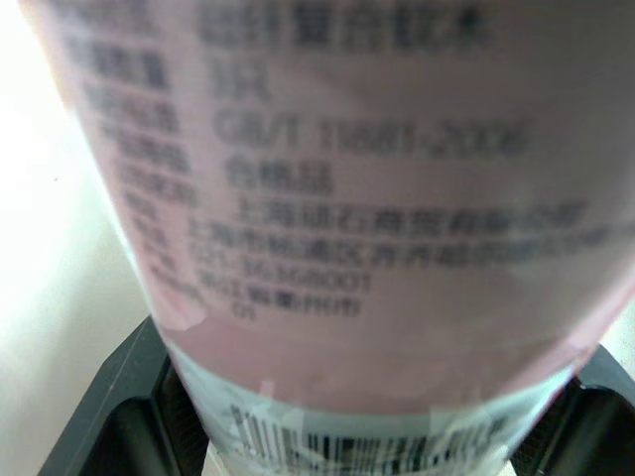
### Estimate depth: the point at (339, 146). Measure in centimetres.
4

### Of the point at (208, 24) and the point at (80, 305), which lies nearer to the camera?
point at (208, 24)

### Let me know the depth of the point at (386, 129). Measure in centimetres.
4

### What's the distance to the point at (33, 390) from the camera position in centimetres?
11

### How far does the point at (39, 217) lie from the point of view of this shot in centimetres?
13

